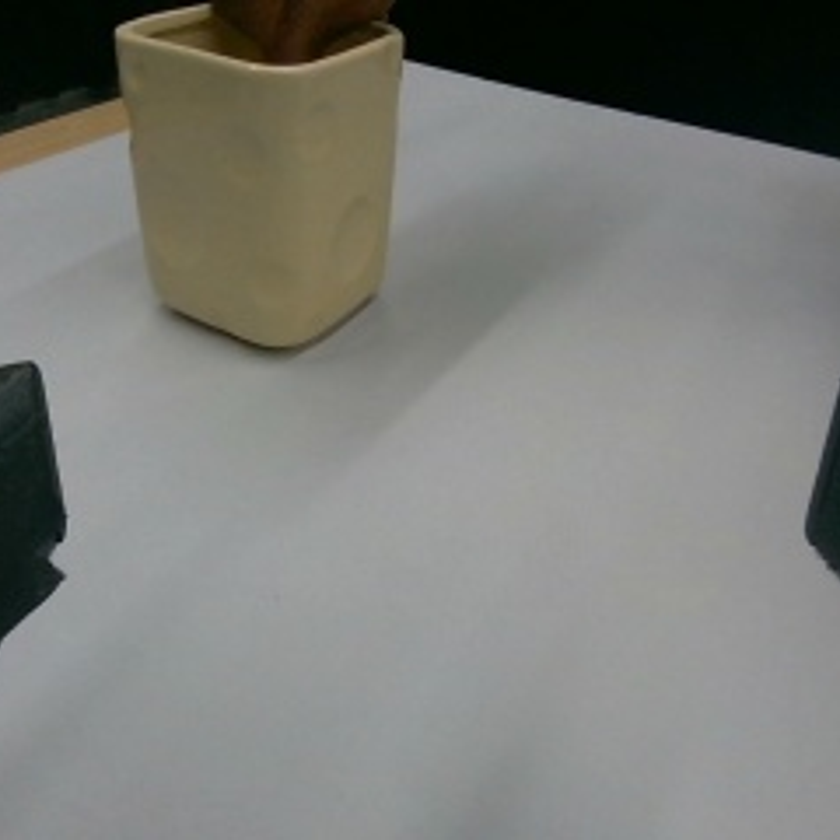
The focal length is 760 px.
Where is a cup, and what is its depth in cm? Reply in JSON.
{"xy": [264, 180], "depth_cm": 25.5}
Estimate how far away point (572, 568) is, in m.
0.232
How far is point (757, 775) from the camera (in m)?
0.185
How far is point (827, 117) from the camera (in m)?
0.637
